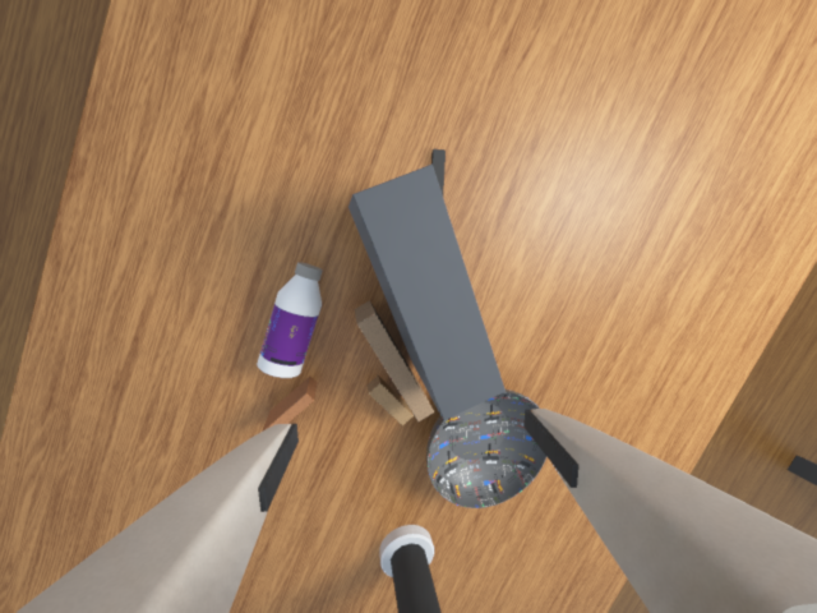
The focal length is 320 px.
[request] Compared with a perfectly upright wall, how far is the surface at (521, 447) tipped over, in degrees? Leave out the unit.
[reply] 51
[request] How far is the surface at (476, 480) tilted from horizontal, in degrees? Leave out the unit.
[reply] 40
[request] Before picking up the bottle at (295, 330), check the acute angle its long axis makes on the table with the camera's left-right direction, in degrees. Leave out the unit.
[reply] 70
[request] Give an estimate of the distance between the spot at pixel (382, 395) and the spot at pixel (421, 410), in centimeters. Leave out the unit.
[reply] 6.4
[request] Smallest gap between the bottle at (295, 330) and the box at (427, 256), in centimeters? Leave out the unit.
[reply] 5.9
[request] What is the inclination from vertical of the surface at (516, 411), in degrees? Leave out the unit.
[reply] 57
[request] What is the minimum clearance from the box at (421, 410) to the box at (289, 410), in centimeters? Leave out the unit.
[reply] 9.7
